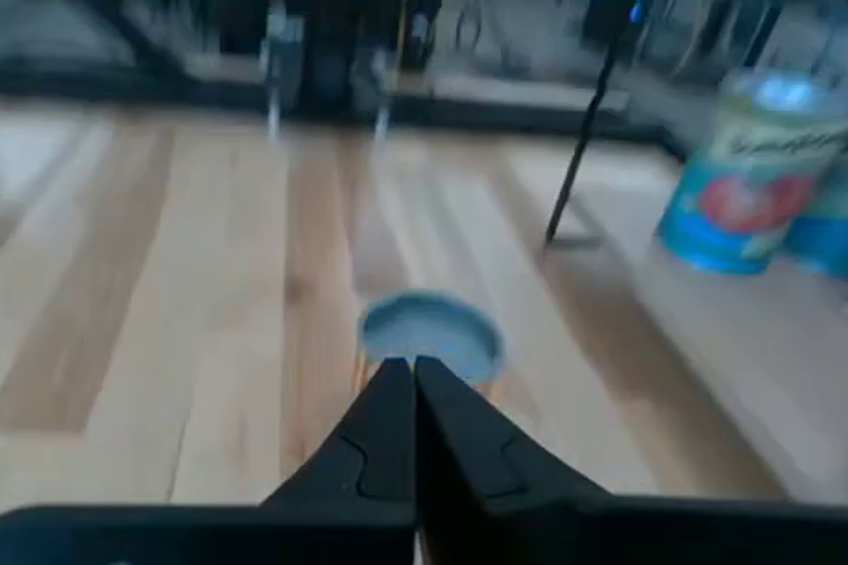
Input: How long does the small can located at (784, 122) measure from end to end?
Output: 11.7 centimetres.
